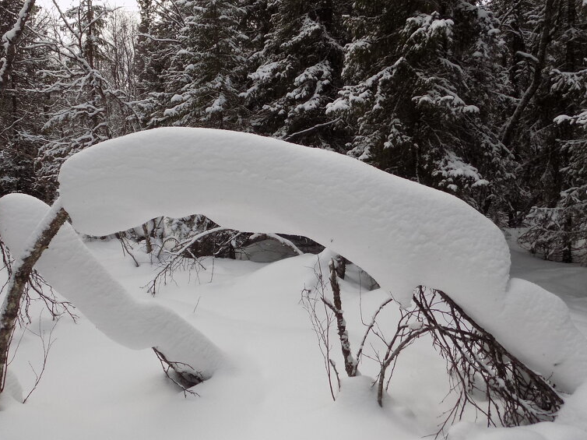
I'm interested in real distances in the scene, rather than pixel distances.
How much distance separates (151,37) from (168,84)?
4.33ft

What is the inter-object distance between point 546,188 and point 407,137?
634 cm

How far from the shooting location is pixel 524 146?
1221 cm

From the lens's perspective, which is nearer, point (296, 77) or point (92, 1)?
point (296, 77)

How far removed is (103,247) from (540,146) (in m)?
13.8

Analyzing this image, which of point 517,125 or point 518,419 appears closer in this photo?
point 518,419

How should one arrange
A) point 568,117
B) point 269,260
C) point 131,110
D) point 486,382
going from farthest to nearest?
point 269,260, point 131,110, point 568,117, point 486,382

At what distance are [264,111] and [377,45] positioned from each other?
4.12 meters

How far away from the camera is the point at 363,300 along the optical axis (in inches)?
275

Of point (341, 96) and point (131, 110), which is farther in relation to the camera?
point (131, 110)

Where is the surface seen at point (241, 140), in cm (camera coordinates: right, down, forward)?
(-42, -62, 302)

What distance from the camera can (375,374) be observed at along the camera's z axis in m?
4.44

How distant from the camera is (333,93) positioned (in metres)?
10.3

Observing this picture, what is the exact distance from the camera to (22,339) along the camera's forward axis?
17.6ft

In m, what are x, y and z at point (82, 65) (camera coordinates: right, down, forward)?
(-5.26, -3.83, 9.25)

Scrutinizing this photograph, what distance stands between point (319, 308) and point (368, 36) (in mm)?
5307

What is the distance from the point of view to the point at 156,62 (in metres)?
14.5

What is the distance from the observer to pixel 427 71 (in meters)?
7.48

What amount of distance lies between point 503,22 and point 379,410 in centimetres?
1276

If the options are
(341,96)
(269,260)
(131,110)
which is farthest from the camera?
(269,260)

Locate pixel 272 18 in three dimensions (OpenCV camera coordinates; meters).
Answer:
(-0.63, -5.55, 10.71)

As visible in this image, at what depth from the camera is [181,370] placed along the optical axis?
4071 mm

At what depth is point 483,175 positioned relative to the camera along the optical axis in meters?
8.99
